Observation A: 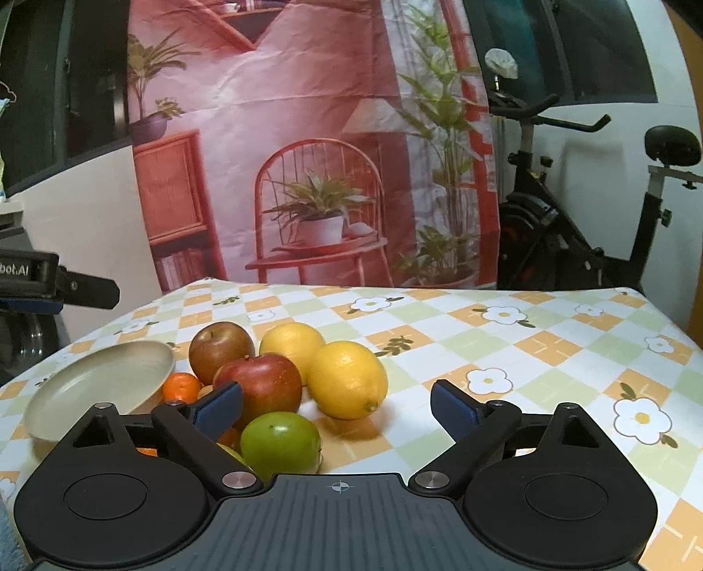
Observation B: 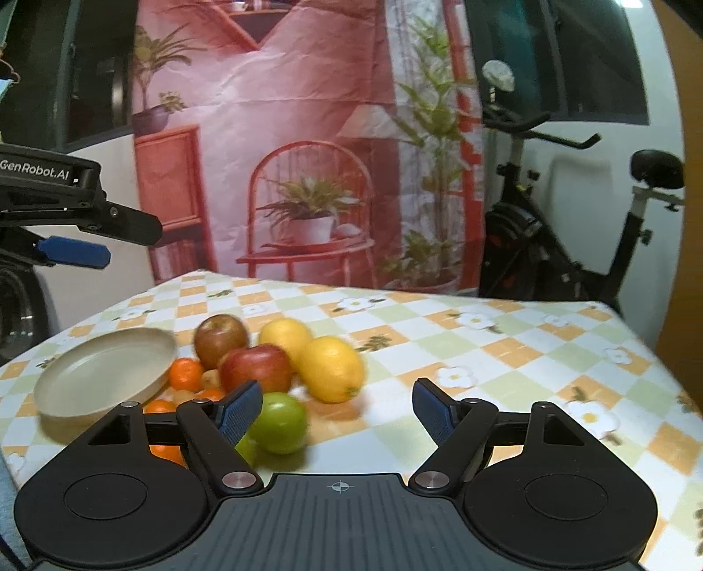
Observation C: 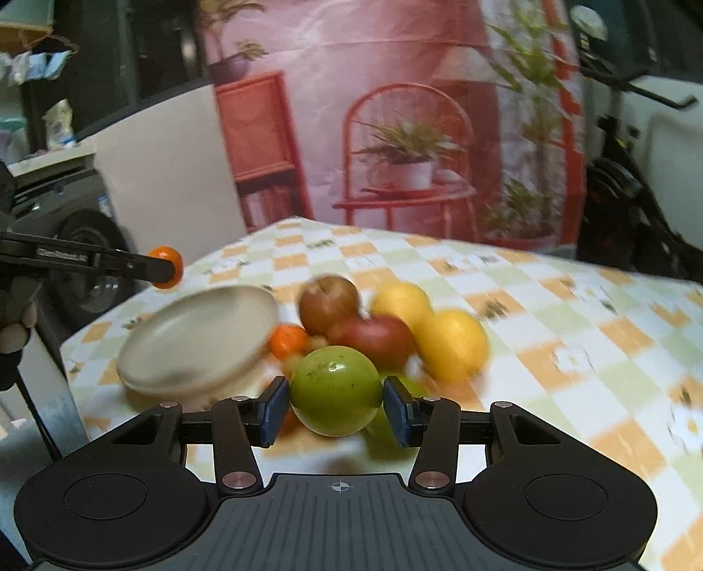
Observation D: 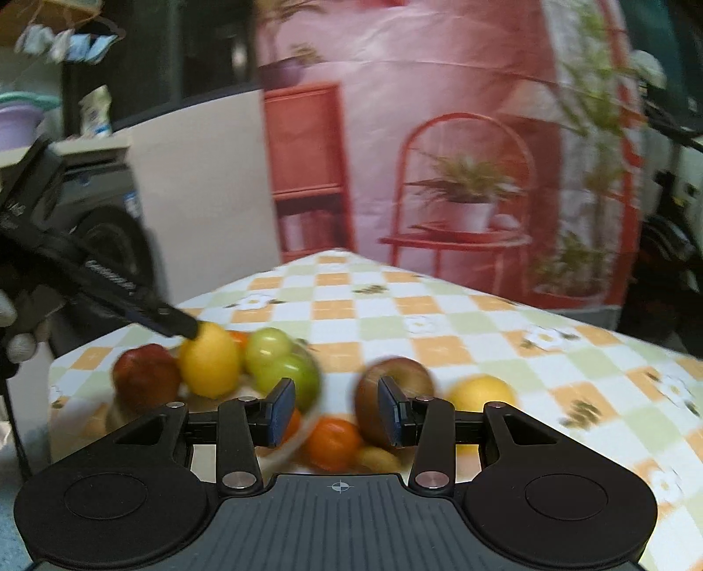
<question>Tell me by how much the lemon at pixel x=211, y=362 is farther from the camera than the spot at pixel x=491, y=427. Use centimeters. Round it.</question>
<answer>~17 centimeters</answer>
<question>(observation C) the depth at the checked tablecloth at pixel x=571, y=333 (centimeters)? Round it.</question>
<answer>~26 centimeters</answer>
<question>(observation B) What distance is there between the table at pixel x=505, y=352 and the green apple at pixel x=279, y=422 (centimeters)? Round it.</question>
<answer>~26 centimeters</answer>
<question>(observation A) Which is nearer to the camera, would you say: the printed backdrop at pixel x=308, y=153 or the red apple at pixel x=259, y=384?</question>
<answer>the red apple</answer>
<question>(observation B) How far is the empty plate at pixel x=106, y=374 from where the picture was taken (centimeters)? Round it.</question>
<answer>~32 centimeters</answer>
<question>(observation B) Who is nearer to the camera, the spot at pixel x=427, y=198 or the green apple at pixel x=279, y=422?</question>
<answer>the green apple at pixel x=279, y=422</answer>
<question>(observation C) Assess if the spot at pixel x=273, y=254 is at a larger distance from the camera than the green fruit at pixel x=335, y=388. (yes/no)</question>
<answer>yes</answer>
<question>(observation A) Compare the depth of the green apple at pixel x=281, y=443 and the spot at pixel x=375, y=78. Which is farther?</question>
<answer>the spot at pixel x=375, y=78</answer>
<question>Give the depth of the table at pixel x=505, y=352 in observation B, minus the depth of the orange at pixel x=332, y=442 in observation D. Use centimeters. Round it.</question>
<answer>13 centimeters</answer>
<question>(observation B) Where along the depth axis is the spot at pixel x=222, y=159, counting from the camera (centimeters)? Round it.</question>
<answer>~85 centimeters</answer>
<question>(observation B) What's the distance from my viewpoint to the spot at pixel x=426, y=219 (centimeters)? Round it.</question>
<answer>~115 centimeters</answer>
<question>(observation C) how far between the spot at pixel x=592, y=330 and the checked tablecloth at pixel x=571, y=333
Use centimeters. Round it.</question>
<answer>~3 centimeters</answer>
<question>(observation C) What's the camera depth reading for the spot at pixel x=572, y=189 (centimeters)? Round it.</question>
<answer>~93 centimeters</answer>
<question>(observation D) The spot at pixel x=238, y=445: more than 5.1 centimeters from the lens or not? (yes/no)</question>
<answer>yes</answer>
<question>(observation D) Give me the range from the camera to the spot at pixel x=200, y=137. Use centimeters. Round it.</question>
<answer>~103 centimeters</answer>
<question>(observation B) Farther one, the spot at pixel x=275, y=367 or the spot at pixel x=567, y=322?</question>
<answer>the spot at pixel x=567, y=322</answer>
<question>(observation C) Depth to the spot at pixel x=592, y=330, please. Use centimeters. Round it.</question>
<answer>~26 centimeters</answer>
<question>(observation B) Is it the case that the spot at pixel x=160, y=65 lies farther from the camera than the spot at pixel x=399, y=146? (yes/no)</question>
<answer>no</answer>
